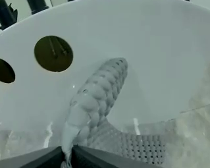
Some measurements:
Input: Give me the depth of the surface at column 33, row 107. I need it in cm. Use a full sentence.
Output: The camera is separated from the surface at column 33, row 107 by 34.6 cm.
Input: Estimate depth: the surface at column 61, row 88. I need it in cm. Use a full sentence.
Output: The surface at column 61, row 88 sits 31.1 cm from the camera.
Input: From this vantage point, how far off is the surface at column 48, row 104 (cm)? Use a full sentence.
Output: The surface at column 48, row 104 has a depth from the camera of 34.7 cm.
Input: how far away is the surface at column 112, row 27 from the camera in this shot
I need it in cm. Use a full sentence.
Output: Looking through the camera, the surface at column 112, row 27 is about 23.0 cm away.
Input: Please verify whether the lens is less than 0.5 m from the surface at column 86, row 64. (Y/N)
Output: Y
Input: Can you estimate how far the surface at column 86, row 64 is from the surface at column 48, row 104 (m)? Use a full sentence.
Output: Measured in 3D, the distance from the surface at column 48, row 104 to the surface at column 86, row 64 is 0.230 m.
